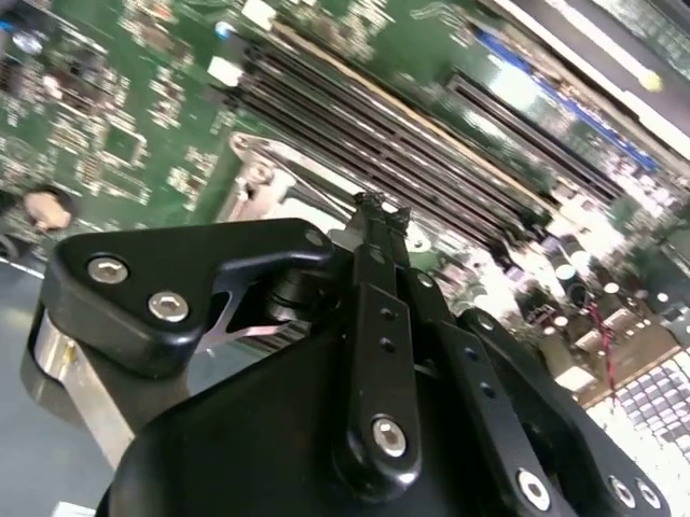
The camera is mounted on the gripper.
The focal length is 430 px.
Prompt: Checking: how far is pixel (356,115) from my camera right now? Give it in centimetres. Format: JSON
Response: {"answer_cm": 17.0}

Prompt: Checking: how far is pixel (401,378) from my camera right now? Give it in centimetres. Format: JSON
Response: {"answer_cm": 7.5}

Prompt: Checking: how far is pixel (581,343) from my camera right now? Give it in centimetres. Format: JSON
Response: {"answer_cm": 21.9}

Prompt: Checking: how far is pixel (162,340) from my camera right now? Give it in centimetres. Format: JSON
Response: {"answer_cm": 6.7}

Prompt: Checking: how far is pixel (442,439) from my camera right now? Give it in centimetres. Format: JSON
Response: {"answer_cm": 7.5}

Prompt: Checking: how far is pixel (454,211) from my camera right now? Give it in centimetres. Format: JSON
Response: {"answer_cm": 19.7}

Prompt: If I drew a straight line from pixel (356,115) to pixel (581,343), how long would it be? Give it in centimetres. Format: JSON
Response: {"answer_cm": 16.3}

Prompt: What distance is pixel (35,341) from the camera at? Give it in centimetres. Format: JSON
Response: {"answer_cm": 7.7}

